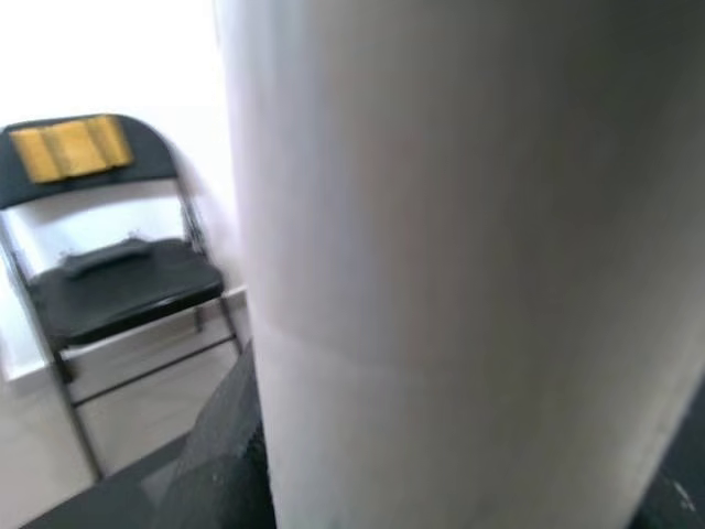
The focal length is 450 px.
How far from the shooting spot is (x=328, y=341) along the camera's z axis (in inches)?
2.36

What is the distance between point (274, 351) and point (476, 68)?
0.05 metres

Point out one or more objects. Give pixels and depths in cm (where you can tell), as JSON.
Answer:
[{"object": "black folding chair", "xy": [100, 266]}, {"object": "leg", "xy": [463, 254], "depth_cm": 5.0}]

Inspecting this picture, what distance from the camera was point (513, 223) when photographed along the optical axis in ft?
0.16

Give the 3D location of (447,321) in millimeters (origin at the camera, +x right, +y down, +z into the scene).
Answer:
(11, 7, 53)

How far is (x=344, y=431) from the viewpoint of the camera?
6.3 centimetres

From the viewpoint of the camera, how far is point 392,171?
0.05 metres

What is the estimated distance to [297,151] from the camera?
0.192ft

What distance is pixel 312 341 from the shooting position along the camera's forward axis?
0.06 metres

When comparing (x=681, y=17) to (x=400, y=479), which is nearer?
(x=681, y=17)

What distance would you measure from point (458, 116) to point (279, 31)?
24mm

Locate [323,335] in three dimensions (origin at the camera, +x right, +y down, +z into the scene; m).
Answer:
(-0.004, 0.010, 0.060)

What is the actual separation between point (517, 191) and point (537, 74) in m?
0.01

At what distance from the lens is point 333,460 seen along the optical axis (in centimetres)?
6.5

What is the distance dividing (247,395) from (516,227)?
2.04 inches

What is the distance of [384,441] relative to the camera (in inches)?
2.41

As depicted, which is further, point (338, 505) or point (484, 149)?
point (338, 505)
